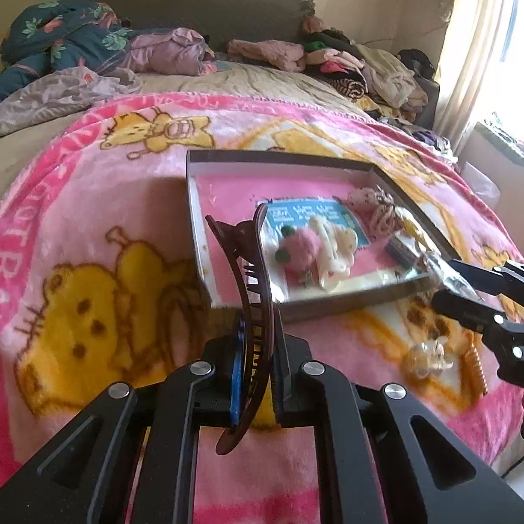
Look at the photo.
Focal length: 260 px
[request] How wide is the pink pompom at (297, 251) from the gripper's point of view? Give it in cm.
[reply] 3.5
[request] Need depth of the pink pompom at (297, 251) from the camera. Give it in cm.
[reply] 22.4
